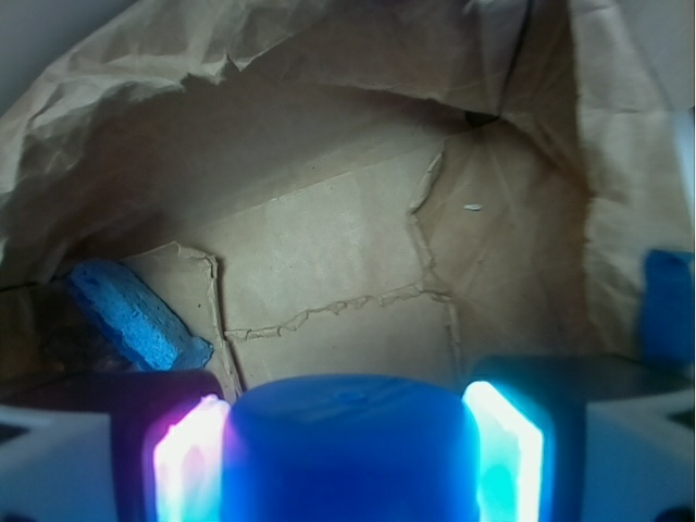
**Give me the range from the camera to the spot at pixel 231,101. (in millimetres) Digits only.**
153

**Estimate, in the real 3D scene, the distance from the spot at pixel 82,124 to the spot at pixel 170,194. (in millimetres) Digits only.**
88

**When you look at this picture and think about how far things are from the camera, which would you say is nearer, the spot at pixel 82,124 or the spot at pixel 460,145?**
spot at pixel 82,124

